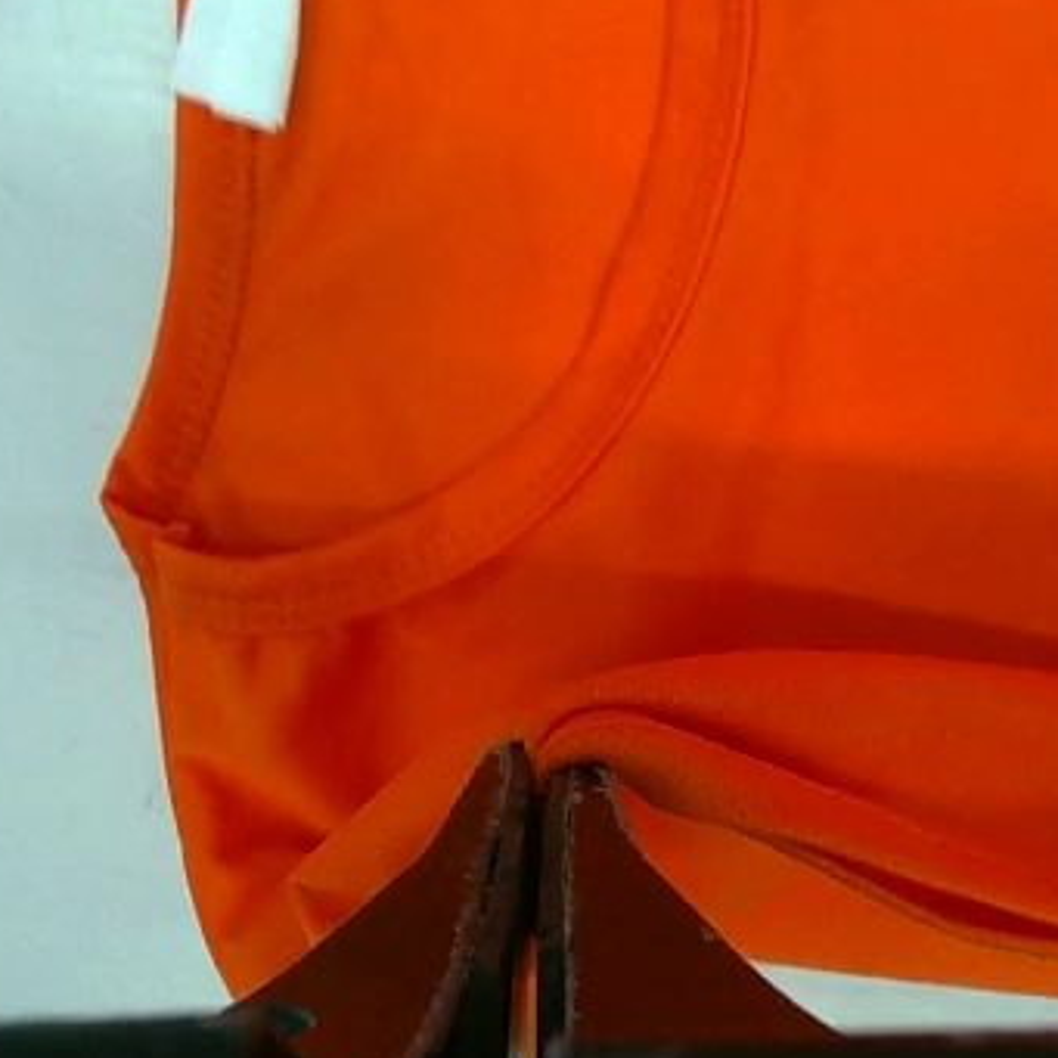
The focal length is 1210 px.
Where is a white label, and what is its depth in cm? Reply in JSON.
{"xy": [243, 29], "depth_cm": 18.3}
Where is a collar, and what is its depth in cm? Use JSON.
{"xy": [538, 435], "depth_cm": 19.8}
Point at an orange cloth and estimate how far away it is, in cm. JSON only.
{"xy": [910, 774], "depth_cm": 19.0}
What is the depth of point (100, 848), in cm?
23.6
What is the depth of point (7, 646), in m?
0.225
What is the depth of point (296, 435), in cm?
20.2
